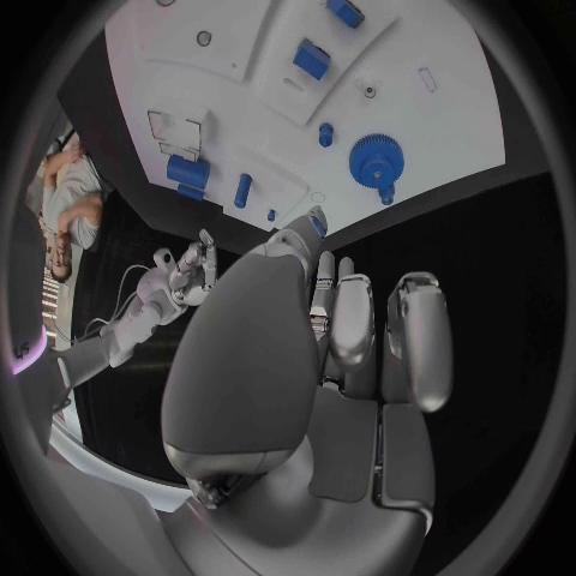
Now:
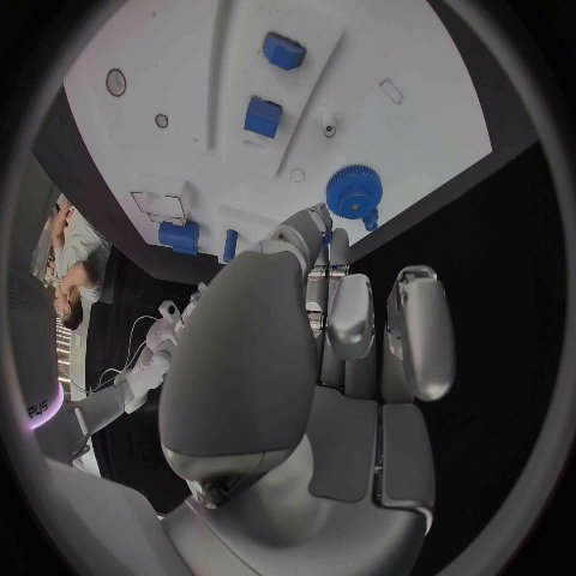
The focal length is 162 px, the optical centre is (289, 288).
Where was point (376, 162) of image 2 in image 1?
[402, 138]
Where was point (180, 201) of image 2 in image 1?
[200, 128]
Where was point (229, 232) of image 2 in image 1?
[243, 176]
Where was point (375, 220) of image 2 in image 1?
[391, 194]
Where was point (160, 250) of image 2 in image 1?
[162, 191]
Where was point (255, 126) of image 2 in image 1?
[304, 63]
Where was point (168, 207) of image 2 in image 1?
[184, 136]
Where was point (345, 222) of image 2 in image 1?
[363, 191]
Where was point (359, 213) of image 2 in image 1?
[380, 181]
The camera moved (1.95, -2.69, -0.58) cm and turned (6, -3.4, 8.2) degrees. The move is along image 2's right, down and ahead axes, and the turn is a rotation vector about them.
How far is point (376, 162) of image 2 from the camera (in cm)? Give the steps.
Same point in image 1: (402, 138)
Lens distortion: too large to triangulate
Depth ≈ 11.9 cm
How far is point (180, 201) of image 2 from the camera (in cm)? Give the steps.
Same point in image 1: (200, 128)
Lens distortion: too large to triangulate
Depth ≈ 14.3 cm
